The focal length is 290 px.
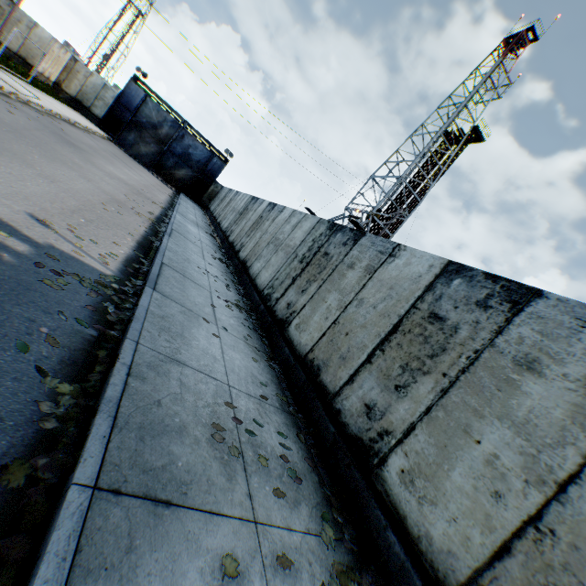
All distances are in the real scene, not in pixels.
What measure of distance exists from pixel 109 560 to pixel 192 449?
109 cm

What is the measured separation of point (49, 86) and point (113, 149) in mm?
8814

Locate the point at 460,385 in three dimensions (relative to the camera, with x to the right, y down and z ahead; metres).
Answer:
(1.92, 1.07, 3.37)

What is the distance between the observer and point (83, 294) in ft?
13.0

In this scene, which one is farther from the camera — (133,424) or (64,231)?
(64,231)

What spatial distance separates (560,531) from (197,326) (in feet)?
15.9

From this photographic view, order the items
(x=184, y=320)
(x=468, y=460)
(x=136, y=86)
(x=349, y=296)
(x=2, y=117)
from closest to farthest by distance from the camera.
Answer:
(x=468, y=460) → (x=184, y=320) → (x=349, y=296) → (x=2, y=117) → (x=136, y=86)

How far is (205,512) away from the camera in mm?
2270

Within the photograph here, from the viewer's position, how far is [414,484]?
3160mm

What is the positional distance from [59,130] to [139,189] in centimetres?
393

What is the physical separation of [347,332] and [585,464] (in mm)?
3243

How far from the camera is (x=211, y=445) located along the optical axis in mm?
2912

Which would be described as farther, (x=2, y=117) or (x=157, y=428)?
(x=2, y=117)

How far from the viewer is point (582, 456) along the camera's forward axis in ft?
7.84

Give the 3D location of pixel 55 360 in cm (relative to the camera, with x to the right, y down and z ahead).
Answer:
(-223, 63, 275)

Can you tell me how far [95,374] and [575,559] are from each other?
14.0 feet

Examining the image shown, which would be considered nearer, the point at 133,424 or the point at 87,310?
the point at 133,424

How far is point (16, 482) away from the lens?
1.81 meters

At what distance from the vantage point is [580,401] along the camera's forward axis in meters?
2.58

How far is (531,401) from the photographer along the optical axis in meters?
2.82

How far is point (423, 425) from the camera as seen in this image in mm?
3424

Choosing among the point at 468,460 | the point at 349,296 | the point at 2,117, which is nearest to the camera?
the point at 468,460

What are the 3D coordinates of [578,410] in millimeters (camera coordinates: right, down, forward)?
(2487, 1026, 2555)
